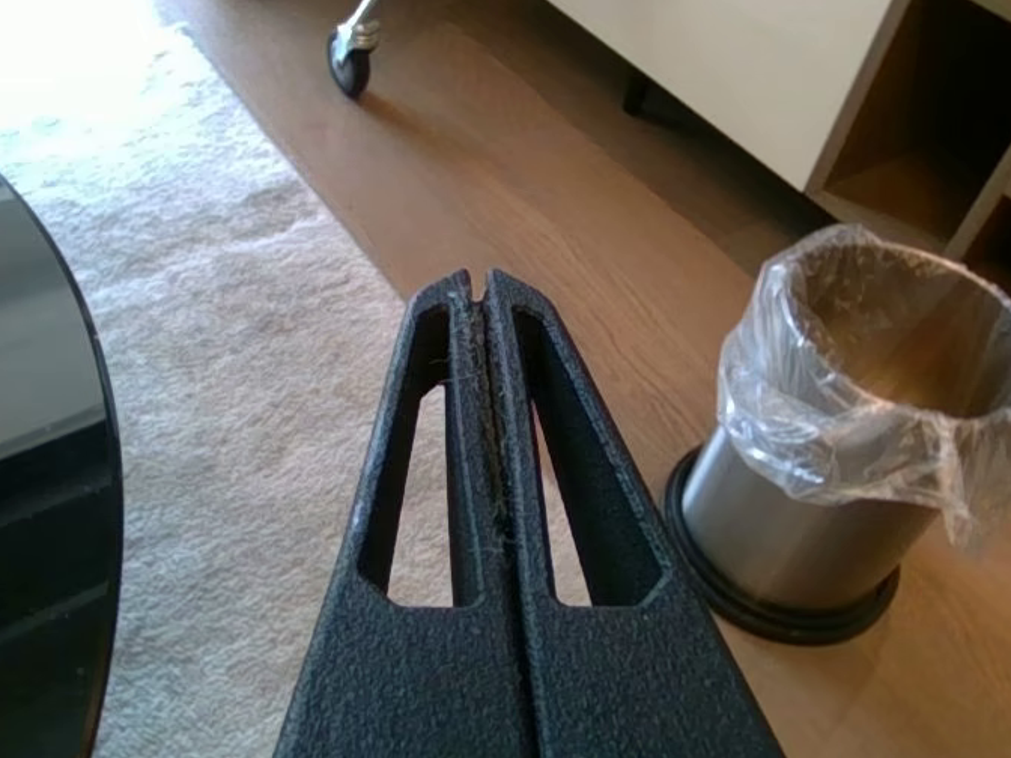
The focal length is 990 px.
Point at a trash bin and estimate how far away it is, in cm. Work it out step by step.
Location: (864, 345)
Opposite edges: (761, 633), (954, 263)
Size in the image = sqrt((954 - 761)**2 + (633 - 263)**2) = 417 px
Physical size ~ 36.6 cm
Depth = focal length * physical size / size in the image = 990 * 36.6 / 417 = 86.9 cm
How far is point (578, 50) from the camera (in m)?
1.606
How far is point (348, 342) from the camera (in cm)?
112.6
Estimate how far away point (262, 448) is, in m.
1.016
